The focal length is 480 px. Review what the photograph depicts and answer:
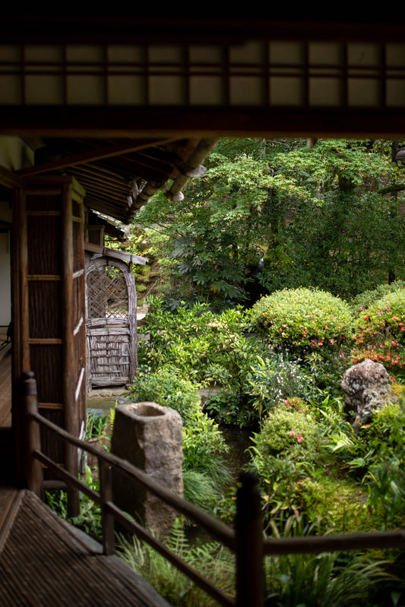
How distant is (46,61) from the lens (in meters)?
2.27

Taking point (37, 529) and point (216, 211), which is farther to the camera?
point (216, 211)

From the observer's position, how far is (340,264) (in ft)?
37.2

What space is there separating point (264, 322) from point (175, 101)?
638 cm

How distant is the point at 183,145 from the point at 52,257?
5.81 ft

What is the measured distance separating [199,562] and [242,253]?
919cm

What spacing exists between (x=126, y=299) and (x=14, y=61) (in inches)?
277

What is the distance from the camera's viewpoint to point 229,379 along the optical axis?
8102 millimetres

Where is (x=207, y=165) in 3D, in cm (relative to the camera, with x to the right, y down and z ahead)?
(11, -345, 1199)

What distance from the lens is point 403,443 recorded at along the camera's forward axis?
4746mm

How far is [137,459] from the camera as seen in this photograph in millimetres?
4246

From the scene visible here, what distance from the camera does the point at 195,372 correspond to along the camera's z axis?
25.7 feet

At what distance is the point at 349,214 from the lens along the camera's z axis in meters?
11.2

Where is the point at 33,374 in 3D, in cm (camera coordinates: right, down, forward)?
(-141, 59, 398)

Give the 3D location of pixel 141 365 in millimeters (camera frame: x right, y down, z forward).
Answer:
(-1044, 1070, 8203)

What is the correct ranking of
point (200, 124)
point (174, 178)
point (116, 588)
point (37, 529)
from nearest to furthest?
1. point (200, 124)
2. point (116, 588)
3. point (37, 529)
4. point (174, 178)

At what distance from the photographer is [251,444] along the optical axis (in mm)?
6820

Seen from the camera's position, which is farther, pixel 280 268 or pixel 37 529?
pixel 280 268

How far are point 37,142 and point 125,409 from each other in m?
2.97

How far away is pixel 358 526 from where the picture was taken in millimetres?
4074

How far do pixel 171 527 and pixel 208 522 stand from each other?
7.24 ft

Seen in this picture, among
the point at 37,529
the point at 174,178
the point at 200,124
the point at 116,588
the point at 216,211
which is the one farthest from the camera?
the point at 216,211

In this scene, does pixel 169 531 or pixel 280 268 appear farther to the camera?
pixel 280 268
